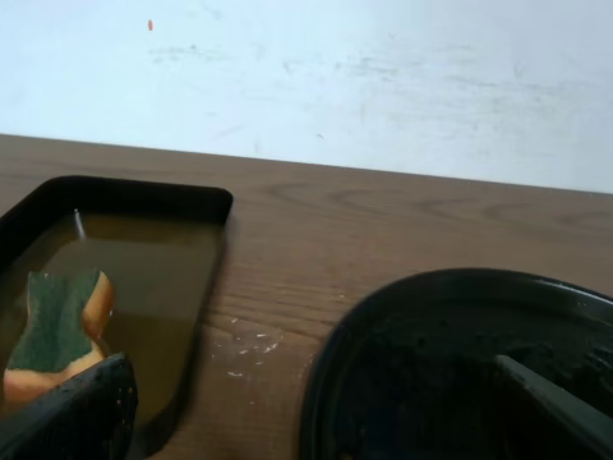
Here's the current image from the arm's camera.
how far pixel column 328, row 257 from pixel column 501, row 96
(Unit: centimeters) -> about 33.7 centimeters
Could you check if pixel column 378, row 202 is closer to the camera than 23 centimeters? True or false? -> false
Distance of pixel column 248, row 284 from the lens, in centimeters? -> about 36.8 centimeters
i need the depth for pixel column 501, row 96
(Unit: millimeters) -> about 544 millimeters
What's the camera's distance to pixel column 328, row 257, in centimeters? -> about 41.4 centimeters
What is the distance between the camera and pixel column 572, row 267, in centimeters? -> about 44.1 centimeters
